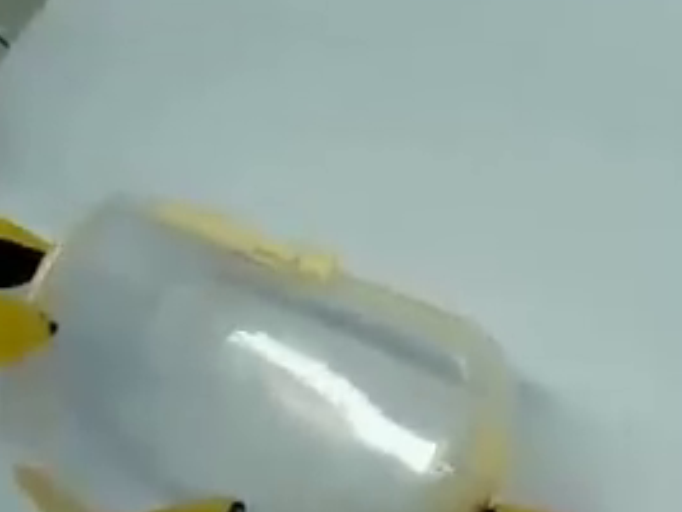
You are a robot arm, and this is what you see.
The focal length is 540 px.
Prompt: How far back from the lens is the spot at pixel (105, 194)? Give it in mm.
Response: 312 millimetres

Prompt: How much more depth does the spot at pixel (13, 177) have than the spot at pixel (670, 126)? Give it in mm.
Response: 168 millimetres

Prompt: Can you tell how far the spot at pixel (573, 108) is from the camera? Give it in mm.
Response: 223 millimetres

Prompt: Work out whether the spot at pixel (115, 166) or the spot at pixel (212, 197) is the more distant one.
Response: the spot at pixel (115, 166)

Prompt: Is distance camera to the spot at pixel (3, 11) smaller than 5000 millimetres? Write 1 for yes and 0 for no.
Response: 1

